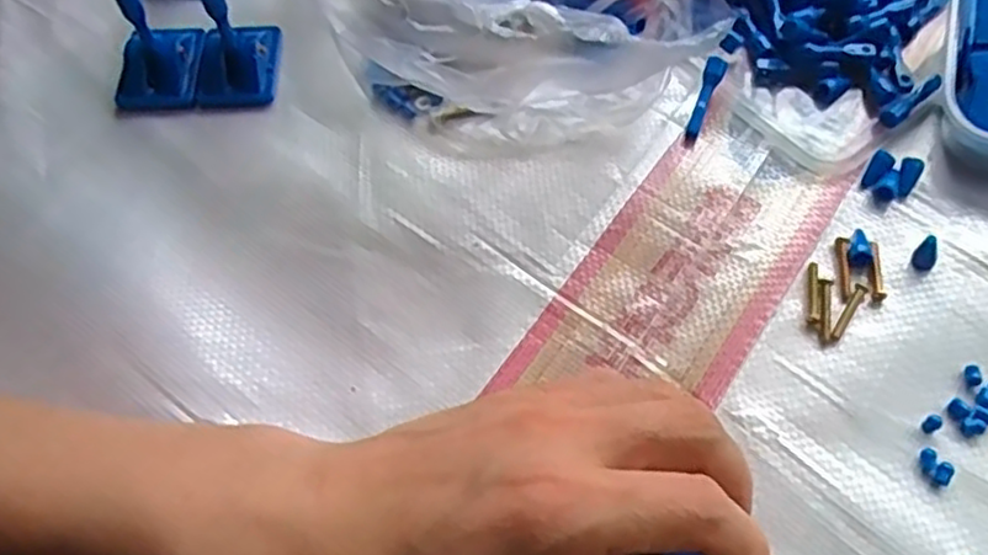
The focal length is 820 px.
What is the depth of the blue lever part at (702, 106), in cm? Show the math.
Edges: (720, 56), (685, 145)
Real size ≈ 4.3 cm
Size in the image = √((720 − 685)² + (145 − 56)²) = 96 px
Distance = focal length × real size ÷ size in the image = 820 × 4.3 ÷ 96 = 36.7 cm
